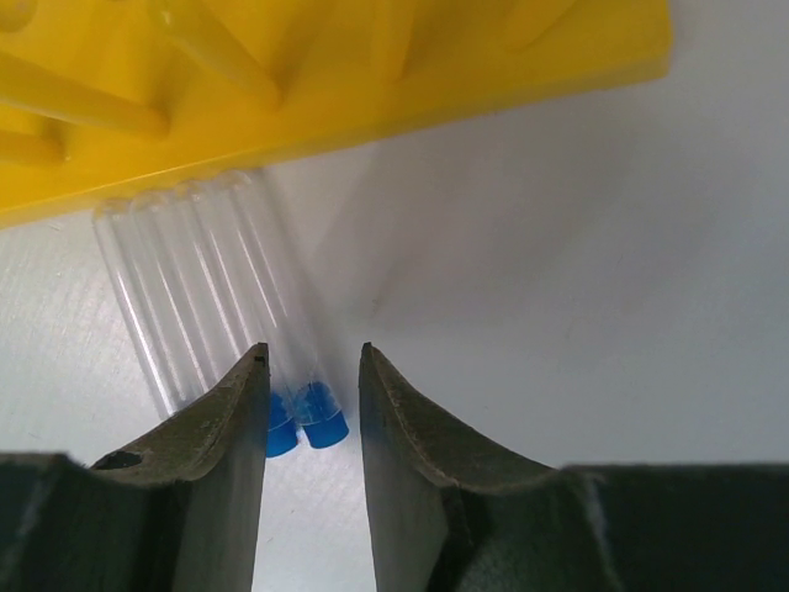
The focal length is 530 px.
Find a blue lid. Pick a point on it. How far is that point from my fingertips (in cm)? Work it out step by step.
Where the fingertips would meet: at (314, 356), depth: about 14.9 cm
Blue lid: at (324, 432), depth: about 15.9 cm
Ahead = object depth - fingertip depth = 15.9 - 14.9 = 1.0 cm
Right of the fingertips: about 0.3 cm
Down from the fingertips: about 2.4 cm
Total distance = sqrt(ahead^2 + right^2 + down^2) = sqrt(1.0^2 + 0.3^2 + 2.4^2) = 2.6 cm
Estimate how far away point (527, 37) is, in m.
0.125
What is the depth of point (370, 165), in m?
0.151
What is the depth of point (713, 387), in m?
0.150
